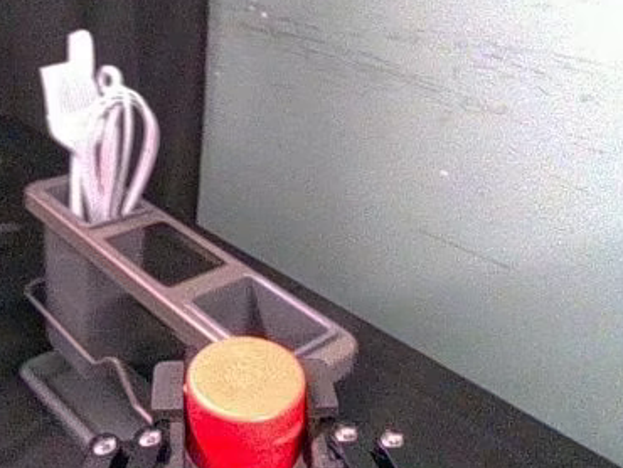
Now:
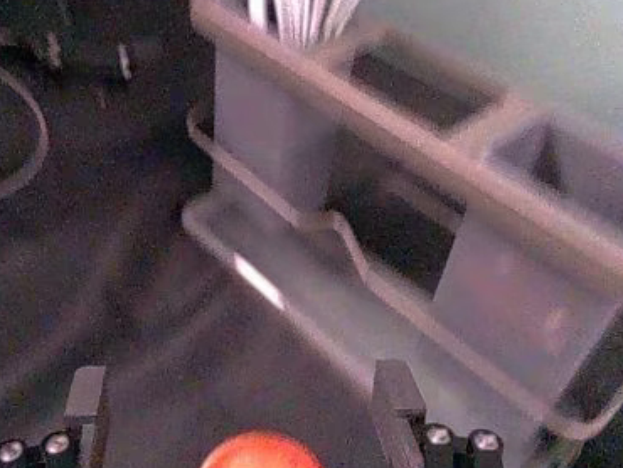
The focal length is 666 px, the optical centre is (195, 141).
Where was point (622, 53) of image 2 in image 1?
[443, 246]
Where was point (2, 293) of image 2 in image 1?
out of view
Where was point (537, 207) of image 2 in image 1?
[212, 336]
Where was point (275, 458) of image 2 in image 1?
out of view
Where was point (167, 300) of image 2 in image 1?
out of view
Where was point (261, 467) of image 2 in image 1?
out of view
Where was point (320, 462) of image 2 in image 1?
out of view
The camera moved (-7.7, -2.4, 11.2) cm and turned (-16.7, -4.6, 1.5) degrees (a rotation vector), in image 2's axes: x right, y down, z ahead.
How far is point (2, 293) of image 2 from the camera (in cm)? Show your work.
Same point in image 1: out of view, so can't triangulate
Depth ≈ 38.3 cm
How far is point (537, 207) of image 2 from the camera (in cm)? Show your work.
Same point in image 1: (212, 336)
Lens distortion: small
Corrected for the turn = (212, 336) rotated by (16.7, 4.6, -1.5) degrees = (267, 136)
Shift in x = 267 - 537 = -270 px
Pixels from centre = 267 - 195 = 72 px
Depth = (focal length × move right - pixels from centre × move ahead) / shift = (666 × (-7.7) - 72 × 11.2) / (-270) = (-5128.2 - 806.4) / (-270) = -5934.6 / (-270) = 22.0 cm
